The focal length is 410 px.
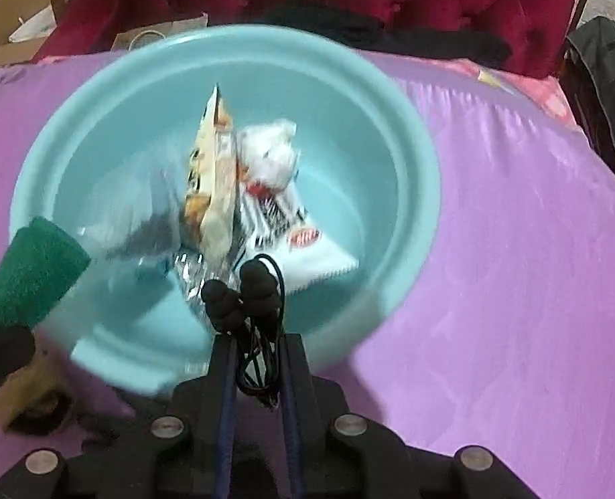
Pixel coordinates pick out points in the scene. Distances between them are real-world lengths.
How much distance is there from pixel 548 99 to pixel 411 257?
1.201ft

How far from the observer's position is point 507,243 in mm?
309

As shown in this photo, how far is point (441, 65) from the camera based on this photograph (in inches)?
16.57

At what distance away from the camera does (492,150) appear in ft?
1.15

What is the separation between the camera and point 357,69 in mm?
272

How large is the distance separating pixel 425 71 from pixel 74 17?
2.786 feet

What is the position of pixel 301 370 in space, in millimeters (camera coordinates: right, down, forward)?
(-1, 31, 103)

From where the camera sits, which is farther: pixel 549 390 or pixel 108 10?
pixel 108 10

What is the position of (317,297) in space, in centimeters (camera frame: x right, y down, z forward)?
(0.7, 3.3, 28.0)

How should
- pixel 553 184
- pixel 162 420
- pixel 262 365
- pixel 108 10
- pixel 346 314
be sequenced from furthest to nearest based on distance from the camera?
pixel 108 10 > pixel 553 184 > pixel 346 314 > pixel 262 365 > pixel 162 420

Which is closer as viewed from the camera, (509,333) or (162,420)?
(162,420)

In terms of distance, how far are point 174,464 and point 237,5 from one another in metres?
1.01

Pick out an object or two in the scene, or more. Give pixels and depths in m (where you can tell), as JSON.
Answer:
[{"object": "clear bag", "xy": [144, 211]}, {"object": "beige rolled sock", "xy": [31, 389], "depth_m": 0.215}]

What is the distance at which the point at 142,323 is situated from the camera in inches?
10.60

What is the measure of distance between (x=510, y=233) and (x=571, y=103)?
1063mm

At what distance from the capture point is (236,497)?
0.20 metres

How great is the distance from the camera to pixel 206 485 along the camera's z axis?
6.7 centimetres

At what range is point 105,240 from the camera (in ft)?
0.82
